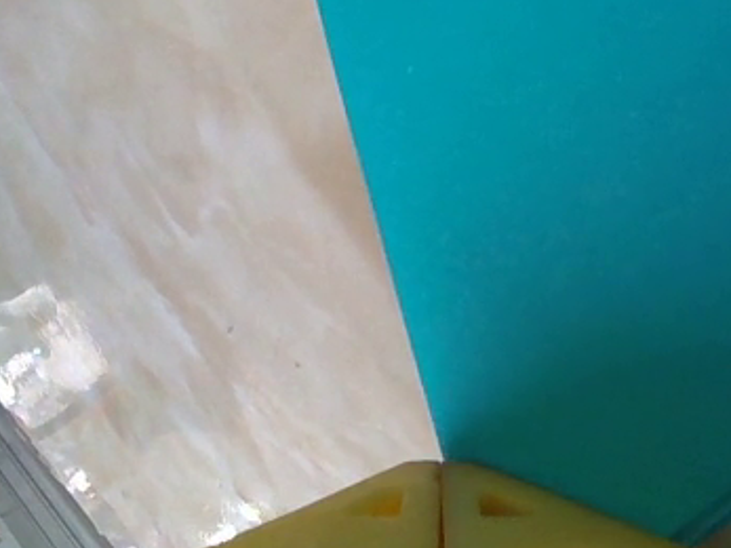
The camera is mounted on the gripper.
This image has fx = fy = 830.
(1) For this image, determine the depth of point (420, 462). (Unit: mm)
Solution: 91
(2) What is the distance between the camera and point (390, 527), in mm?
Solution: 77
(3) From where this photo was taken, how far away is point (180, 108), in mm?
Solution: 117
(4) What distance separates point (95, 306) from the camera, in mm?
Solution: 174
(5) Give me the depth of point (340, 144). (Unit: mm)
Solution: 93
